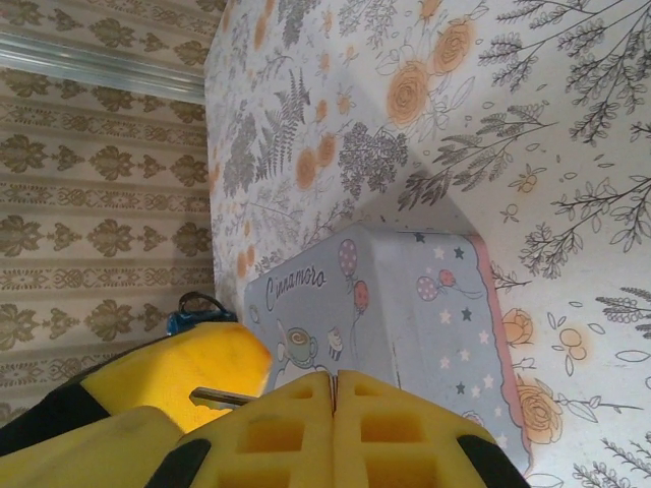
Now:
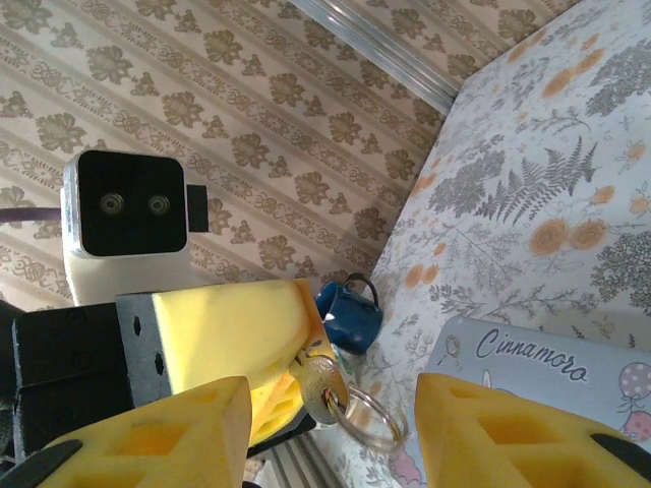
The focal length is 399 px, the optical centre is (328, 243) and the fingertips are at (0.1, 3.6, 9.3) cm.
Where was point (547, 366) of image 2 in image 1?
[304, 286]
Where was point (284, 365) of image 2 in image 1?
out of view
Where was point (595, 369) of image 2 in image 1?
[327, 266]
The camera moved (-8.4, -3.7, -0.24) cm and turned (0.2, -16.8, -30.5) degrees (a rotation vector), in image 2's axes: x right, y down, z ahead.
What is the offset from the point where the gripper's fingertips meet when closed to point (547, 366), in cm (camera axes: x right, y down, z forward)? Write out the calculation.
Same point in image 1: (304, 286)
Lens distortion: small
Corrected for the turn = (304, 286) rotated by (-0.2, 16.8, 30.5) degrees = (398, 301)
Shift in x = 398 - 547 = -149 px
Pixels from centre = 398 - 328 = 70 px
Depth = (focal length * move right - pixels from centre * move ahead) / shift = (399 * (-8.4) - 70 * (-0.24)) / (-149) = (-3351.6 - (-16.8)) / (-149) = -3334.8 / (-149) = 22.4 cm
Right of the camera ~ 12.5 cm
Down from the camera ~ 7.0 cm
Offset = (right, down, depth) - fingertips = (12.5, 7.0, 22.4) - (0.1, 3.6, 9.3) = (12.4, 3.4, 13.1) cm
Would closing now pinch that exact spot? no
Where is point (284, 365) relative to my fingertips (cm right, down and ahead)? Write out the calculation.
Same point in image 1: out of view, so can't triangulate
Depth by eye ~ 9.6 cm
Right of the camera = (x - centre x) * depth / focal length = (284 - 328) * 9.6 / 399 = -1.1 cm
Down from the camera = (y - centre y) * depth / focal length = (365 - 243) * 9.6 / 399 = 2.9 cm
Offset = (right, down, depth) - fingertips = (-1.1, 2.9, 9.6) - (0.1, 3.6, 9.3) = (-1.2, -0.7, 0.3) cm
Would closing now pinch that exact spot? maybe
